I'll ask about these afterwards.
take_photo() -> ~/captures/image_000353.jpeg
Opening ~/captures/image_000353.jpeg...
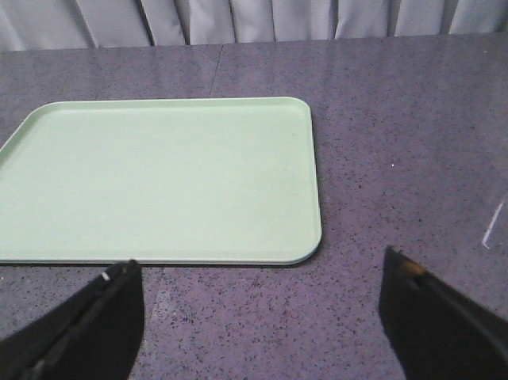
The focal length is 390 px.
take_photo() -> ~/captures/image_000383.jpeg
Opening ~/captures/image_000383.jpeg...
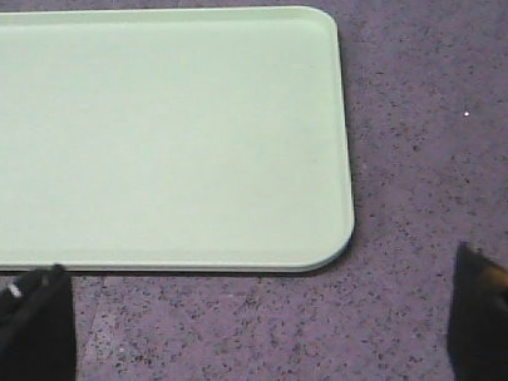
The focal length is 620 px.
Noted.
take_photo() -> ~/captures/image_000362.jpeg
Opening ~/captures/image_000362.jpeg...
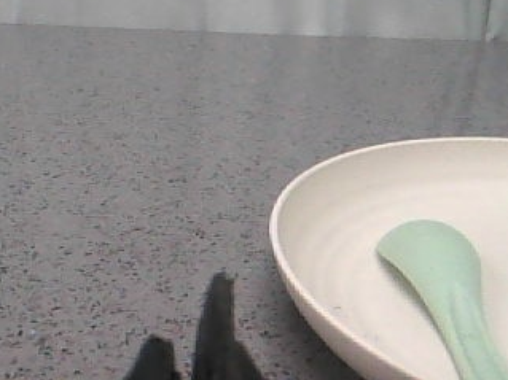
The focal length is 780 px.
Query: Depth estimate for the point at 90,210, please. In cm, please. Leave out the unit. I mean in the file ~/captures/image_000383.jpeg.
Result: 38.6
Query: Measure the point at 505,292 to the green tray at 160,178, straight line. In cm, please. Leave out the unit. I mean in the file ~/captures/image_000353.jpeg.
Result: 33.7
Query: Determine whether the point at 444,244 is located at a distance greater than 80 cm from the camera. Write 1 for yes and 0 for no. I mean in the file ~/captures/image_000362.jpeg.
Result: 0
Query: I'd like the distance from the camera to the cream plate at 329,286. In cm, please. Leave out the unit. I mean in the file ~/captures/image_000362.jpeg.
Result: 29.8
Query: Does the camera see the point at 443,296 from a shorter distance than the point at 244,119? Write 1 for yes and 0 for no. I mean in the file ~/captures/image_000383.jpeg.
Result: 1
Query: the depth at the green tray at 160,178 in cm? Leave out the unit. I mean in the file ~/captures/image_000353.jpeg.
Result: 43.1
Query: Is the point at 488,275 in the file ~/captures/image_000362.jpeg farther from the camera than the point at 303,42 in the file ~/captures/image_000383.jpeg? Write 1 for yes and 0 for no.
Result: 0
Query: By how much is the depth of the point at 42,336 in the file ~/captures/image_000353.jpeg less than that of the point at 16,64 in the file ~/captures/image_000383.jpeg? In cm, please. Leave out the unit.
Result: 41.7
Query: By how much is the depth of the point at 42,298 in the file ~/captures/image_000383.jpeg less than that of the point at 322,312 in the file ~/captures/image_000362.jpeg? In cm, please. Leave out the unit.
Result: 13.2
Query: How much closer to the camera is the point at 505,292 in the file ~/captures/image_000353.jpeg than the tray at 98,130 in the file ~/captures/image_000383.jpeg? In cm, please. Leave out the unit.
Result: 11.8
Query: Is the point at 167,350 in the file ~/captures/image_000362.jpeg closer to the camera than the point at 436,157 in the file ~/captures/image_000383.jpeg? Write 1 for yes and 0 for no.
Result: 1
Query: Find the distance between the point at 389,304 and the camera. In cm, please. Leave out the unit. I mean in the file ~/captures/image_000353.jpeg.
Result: 10.9
